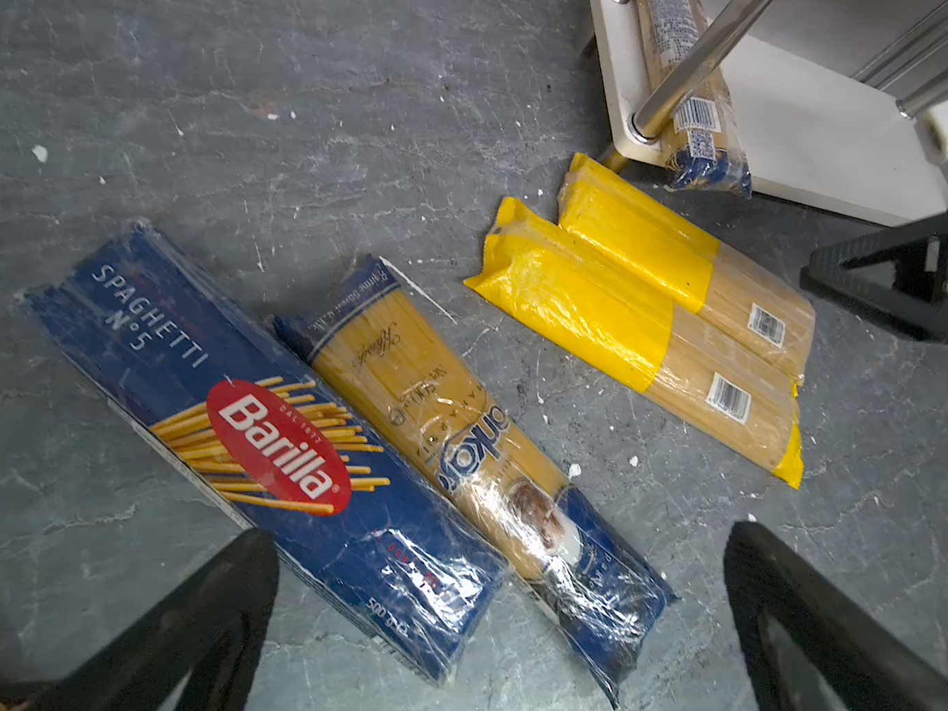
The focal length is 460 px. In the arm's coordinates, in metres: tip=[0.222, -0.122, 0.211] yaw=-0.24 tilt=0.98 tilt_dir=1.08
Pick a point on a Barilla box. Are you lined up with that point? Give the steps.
Barilla box: pixel (244, 402)
Spot straight below the gripper: (387, 552)
Error right in the picture ~ -0.076 m
Error up in the picture ~ 0.062 m
Picture right, in the arm's axes = (cos(yaw), sin(yaw)) = (cos(-0.24), sin(-0.24)) = (0.971, -0.238)
Picture up, in the arm's axes = (-sin(yaw), cos(yaw)) = (0.238, 0.971)
Move = error right * picture right + error up * picture up = -0.076 * (0.971, -0.238) + 0.062 * (0.238, 0.971) = (-0.059, 0.078) m
Goal = tip + move = (0.222, -0.122) + (-0.059, 0.078) = (0.163, -0.044) m
Distance to move = sqrt((-0.059)**2 + 0.078**2) = 0.098 m
Lined up (within 0.02 m)? 0.098 >= 0.02, so no
